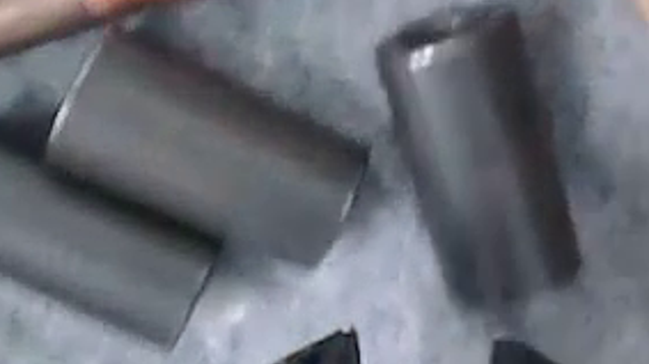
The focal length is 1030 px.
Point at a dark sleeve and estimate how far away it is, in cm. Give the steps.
Pixel: (480, 159)
Opposite edges: (413, 177), (551, 135)
Apparent size = √((551 - 413)² + (177 - 135)²) = 144 px
Physical size ≈ 1.8 cm
Distance = focal length × physical size / apparent size = 1030 × 1.8 / 144 = 12.9 cm
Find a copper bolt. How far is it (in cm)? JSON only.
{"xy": [19, 21], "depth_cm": 12.1}
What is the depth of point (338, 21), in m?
0.131
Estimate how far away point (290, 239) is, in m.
0.123
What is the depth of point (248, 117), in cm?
12.2
